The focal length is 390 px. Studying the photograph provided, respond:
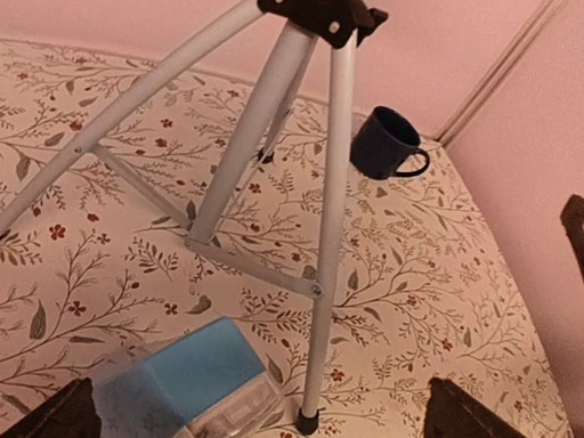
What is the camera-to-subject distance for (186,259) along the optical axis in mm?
365

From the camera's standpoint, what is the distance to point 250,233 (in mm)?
424

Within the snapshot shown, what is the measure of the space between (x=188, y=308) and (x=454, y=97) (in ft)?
2.389

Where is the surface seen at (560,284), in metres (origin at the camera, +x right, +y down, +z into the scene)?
(0.492, 0.120, 0.590)

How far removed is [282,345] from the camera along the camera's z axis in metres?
0.358

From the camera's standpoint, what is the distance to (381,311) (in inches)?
17.38

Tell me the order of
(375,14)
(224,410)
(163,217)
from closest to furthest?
(224,410), (375,14), (163,217)

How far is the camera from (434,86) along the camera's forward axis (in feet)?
2.448

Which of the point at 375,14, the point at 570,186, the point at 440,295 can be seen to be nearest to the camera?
the point at 375,14

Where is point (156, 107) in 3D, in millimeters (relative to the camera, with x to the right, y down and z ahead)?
(-177, -147, 477)

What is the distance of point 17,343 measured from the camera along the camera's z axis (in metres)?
0.241

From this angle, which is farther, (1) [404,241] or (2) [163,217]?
(1) [404,241]

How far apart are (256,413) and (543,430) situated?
1.862 feet

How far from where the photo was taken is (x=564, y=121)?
0.608 meters

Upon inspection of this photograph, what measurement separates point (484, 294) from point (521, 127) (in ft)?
1.235

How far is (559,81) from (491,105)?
0.177 metres

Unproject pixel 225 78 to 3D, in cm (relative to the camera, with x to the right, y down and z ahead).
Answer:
(-10.7, -23.2, 60.3)

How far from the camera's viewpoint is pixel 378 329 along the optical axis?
0.423 meters

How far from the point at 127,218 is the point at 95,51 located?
31.6cm

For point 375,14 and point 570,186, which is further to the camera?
point 570,186

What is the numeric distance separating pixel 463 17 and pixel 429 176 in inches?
12.38

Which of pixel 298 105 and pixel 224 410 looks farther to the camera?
pixel 298 105

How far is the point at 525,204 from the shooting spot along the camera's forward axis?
2.234ft
